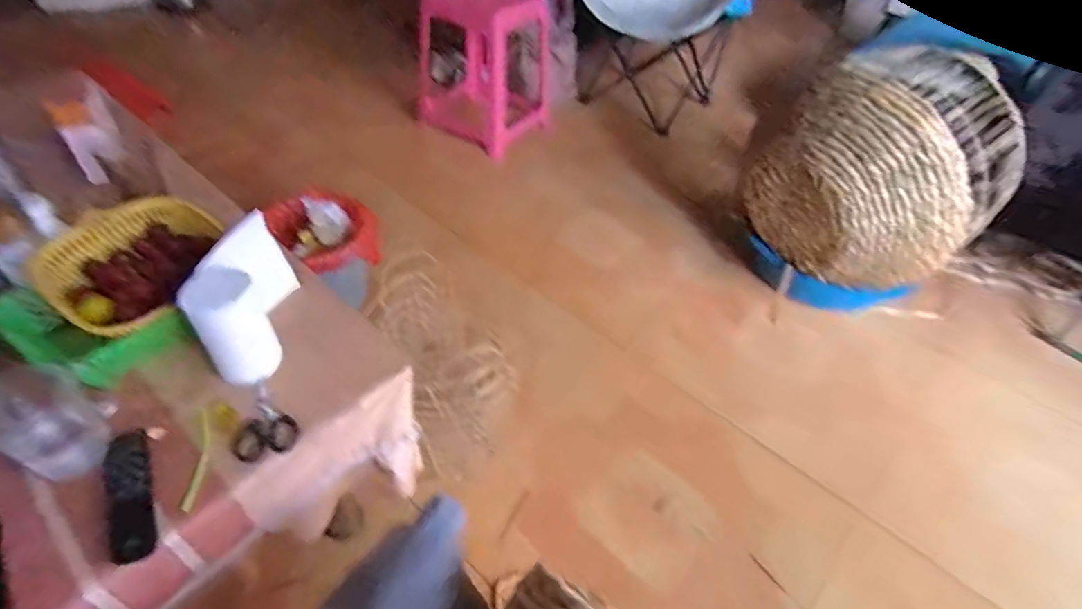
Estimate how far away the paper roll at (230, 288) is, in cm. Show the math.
Edge pixels: (207, 252), (278, 368)
Actual size: about 16.9 cm
Apparent size = sqrt((278 - 207)^2 + (368 - 252)^2) = 136 px
Focal length: about 540 px
Depth = focal length * actual size / apparent size = 540 * 16.9 / 136 = 67.1 cm
